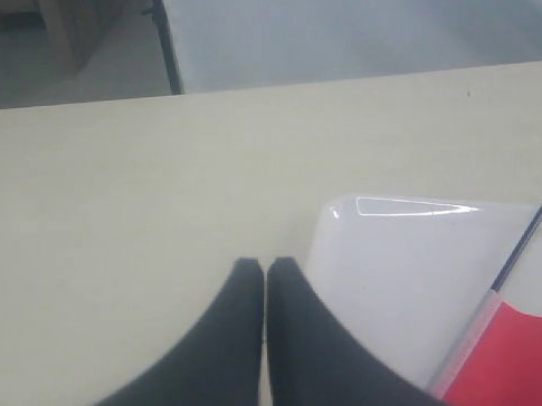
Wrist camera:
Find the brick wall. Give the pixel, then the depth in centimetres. No brick wall in this image
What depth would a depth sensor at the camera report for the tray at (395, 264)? 39.2 centimetres
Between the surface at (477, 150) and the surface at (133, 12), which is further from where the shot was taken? The surface at (133, 12)
